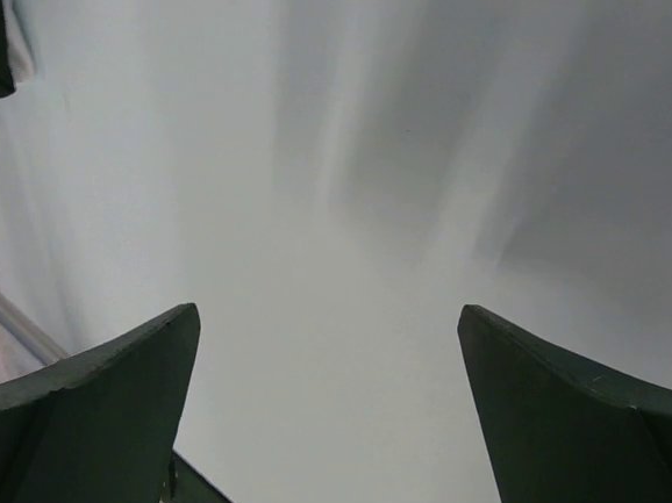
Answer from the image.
Query: Tell me which of the spot at pixel 33,120 and the spot at pixel 390,469 is more distant from the lens.
1: the spot at pixel 390,469
2: the spot at pixel 33,120
Result: 2
Query: At what distance from the camera does the spot at pixel 395,428 appear?
1: 23.1cm
2: 43.1cm
Result: 1
Query: Along the camera's depth axis, how much farther is the spot at pixel 670,356 than the spot at pixel 133,474?
1: 4.5cm
2: 8.4cm
3: 15.9cm
Result: 1
Query: Estimate the real-world distance between the spot at pixel 379,274 and the spot at pixel 290,471.
1: 4.2cm
2: 18.8cm
3: 8.8cm
4: 2.0cm
Result: 2
Query: How far back from the lens is the spot at pixel 379,274?
1: 19.9cm
2: 13.8cm
3: 9.6cm
Result: 1
Query: Estimate how far the spot at pixel 390,469 lies from the spot at pixel 670,356 in the physical scene.
1: 63.1cm
2: 15.6cm
3: 24.8cm
4: 39.6cm
Result: 2
